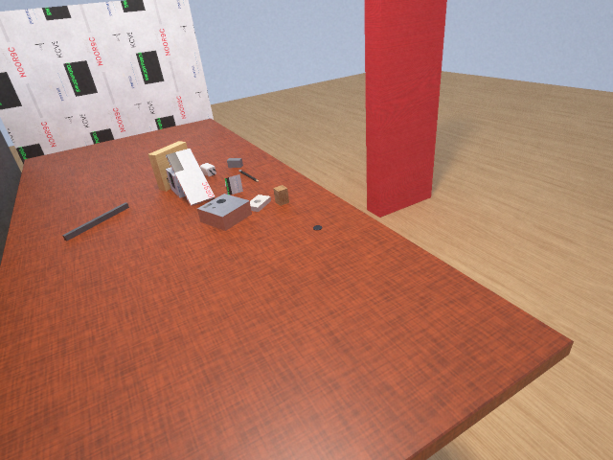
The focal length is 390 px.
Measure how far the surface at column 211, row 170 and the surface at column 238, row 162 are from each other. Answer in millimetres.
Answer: 90
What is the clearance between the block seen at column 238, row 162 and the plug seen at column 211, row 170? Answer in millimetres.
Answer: 50
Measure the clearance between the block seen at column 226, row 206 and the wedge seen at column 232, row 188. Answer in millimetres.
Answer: 66
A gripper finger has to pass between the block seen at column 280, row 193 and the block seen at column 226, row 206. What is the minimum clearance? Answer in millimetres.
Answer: 73
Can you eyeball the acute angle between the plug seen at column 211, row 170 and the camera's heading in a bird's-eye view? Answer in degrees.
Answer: 38
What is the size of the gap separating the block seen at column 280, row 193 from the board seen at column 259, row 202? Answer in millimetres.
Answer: 15
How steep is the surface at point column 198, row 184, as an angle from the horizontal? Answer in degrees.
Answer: 41
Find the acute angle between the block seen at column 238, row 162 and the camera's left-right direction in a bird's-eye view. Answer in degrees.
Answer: 11
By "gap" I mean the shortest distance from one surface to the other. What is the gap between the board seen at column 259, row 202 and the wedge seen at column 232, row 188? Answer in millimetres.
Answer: 75
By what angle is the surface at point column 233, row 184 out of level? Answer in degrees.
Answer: 90
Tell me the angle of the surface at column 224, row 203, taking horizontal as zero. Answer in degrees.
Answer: 4
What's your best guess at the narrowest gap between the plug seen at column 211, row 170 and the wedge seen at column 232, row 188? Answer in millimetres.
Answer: 140
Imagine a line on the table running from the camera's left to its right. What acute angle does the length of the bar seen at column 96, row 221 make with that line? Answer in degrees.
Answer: 60
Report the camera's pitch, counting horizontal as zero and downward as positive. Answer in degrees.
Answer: 31
